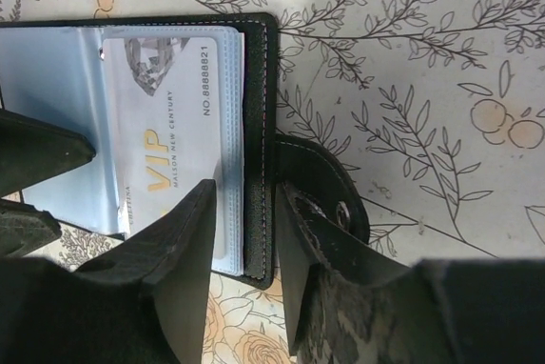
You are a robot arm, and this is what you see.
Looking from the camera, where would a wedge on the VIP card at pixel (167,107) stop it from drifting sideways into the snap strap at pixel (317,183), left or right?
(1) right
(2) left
1
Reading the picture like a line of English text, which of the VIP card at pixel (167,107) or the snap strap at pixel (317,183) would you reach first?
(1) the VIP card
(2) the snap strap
1
